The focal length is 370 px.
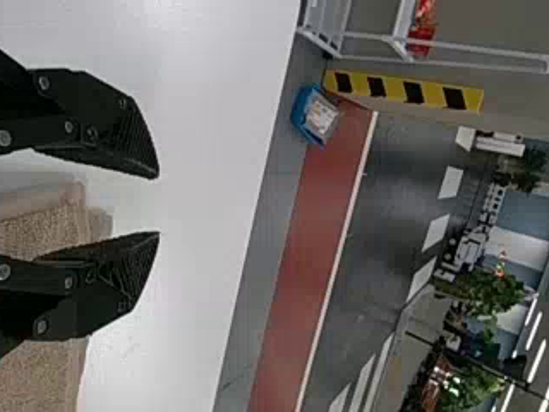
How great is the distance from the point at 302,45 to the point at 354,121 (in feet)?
2.908

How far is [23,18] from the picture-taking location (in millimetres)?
212

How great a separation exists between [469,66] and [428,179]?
3.735 metres

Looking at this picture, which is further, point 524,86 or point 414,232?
point 414,232

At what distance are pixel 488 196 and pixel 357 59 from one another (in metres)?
13.284

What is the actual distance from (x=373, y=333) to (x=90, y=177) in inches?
204.29

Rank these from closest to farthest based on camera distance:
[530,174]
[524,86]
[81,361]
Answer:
1. [81,361]
2. [524,86]
3. [530,174]

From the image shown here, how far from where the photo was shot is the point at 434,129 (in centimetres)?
450.0

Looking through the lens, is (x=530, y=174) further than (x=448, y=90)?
Yes

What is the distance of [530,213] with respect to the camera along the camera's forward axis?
12842mm

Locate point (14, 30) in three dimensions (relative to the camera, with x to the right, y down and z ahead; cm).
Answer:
(-14.6, -9.9, 21.1)

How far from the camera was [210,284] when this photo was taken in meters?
0.399

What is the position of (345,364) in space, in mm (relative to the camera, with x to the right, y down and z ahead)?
(823, 1830, 4254)

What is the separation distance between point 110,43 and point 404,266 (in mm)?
5560

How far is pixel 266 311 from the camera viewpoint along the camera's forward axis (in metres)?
2.305

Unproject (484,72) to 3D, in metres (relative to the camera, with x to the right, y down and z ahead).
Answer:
(0.890, -0.563, 1.533)

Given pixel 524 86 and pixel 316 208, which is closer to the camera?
pixel 524 86

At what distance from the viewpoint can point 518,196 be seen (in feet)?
42.690

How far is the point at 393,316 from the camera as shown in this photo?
227.36 inches

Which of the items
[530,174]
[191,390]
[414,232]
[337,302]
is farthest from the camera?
[530,174]

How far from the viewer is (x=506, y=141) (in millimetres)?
7527

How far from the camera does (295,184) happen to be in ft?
7.014

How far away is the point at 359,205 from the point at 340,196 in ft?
1.497
